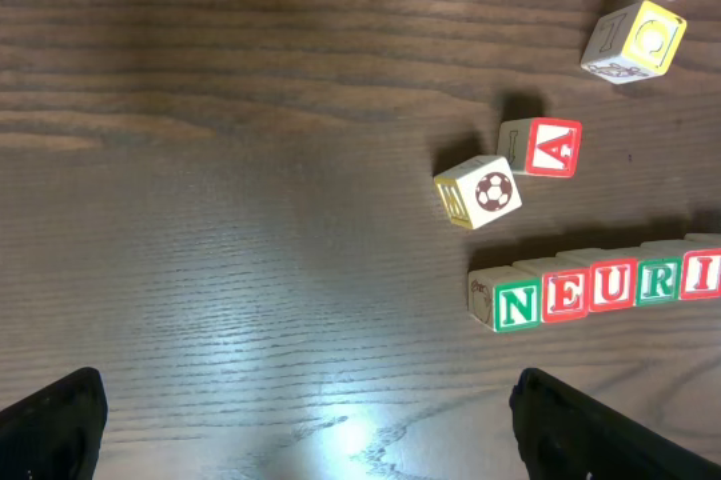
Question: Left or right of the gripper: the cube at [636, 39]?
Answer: right

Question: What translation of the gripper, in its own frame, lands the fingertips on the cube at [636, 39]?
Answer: right by 17.6 cm, up by 6.8 cm, forward by 18.1 cm

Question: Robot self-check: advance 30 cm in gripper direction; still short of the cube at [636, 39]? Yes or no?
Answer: no

